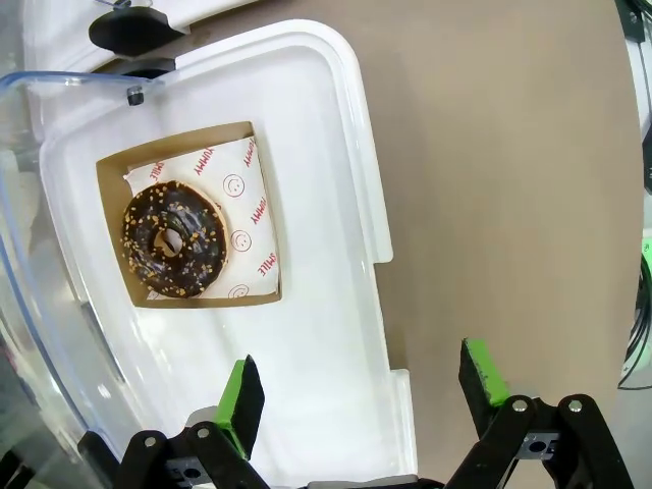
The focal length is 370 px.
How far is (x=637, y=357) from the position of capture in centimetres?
41.1

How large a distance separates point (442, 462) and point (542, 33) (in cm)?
43.5

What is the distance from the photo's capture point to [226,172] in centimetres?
27.5

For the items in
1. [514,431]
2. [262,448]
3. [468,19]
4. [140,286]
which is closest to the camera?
[514,431]

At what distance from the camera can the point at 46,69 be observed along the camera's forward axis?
25.1 cm

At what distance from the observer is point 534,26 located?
0.707ft

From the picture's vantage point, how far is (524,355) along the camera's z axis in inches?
11.95

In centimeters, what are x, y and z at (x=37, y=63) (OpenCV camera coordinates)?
(-28.6, -18.4, 25.0)

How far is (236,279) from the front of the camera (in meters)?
0.30

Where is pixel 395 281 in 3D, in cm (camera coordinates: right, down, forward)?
(5.7, 2.6, 29.5)

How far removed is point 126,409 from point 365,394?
278 millimetres

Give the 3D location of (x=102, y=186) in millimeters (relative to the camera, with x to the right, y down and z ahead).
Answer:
(-185, -52, 266)

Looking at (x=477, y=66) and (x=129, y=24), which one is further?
(x=477, y=66)

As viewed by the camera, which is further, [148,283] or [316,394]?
[316,394]

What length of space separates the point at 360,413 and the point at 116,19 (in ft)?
1.26

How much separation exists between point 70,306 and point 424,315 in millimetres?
346

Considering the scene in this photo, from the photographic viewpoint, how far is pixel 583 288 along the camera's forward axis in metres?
0.28

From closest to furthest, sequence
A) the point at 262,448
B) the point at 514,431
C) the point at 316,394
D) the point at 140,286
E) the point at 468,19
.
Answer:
the point at 514,431
the point at 468,19
the point at 140,286
the point at 316,394
the point at 262,448

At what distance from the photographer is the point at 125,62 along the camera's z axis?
0.25 meters

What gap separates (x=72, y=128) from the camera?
0.857 feet

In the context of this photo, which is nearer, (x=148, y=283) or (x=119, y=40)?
(x=119, y=40)

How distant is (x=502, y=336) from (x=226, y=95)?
30.5 centimetres

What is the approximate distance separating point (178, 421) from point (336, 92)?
0.38 m
